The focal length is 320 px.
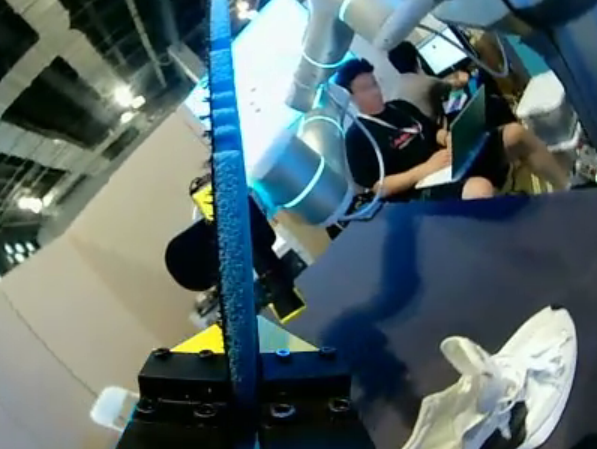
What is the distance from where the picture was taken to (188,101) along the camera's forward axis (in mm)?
2019

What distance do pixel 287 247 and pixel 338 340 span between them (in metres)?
1.304

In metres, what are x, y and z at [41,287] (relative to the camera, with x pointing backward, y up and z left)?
(-1.878, -0.564, 2.001)

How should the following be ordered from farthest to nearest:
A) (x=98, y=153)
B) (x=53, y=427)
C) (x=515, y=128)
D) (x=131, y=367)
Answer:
1. (x=98, y=153)
2. (x=131, y=367)
3. (x=53, y=427)
4. (x=515, y=128)

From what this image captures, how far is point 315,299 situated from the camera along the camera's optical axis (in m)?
0.864

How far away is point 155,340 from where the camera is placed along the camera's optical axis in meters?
2.462

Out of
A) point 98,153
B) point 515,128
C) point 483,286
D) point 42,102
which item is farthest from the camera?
point 98,153

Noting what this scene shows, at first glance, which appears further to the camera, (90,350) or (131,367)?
(131,367)

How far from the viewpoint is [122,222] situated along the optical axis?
7.481 ft

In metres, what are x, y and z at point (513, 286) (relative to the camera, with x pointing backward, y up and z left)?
(-0.392, -0.098, -0.327)

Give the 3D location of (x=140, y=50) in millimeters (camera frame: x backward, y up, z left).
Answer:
(-4661, 3198, 2832)

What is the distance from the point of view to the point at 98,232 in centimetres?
227.1

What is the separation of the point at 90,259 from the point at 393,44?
275.2cm

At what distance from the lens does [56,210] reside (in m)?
5.662

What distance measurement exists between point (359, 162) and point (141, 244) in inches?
71.03

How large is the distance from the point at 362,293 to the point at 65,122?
6310 mm

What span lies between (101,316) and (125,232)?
2.480 feet

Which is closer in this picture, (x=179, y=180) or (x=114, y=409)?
(x=114, y=409)

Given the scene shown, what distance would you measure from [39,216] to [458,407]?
316.04 inches

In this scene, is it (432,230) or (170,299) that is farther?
(170,299)

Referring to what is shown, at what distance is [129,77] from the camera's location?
198.57 inches

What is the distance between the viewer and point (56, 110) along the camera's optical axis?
13.729 ft

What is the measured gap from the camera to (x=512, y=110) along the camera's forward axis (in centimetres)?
198.9
